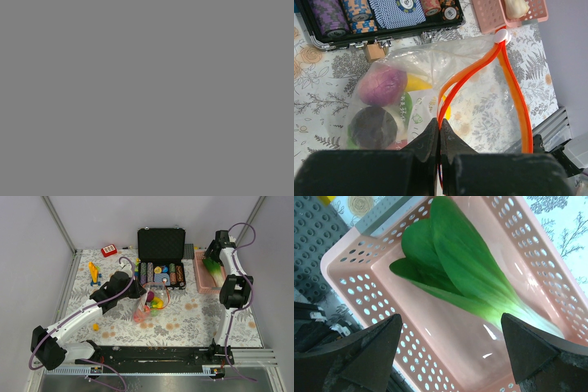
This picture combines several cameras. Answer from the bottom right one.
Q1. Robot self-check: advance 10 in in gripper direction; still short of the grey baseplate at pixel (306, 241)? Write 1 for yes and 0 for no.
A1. 0

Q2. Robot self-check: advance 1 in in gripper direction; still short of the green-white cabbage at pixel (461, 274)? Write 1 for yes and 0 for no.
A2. 1

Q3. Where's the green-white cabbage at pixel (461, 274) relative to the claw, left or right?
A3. right

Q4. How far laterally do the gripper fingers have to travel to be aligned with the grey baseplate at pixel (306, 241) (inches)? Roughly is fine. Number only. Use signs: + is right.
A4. -8

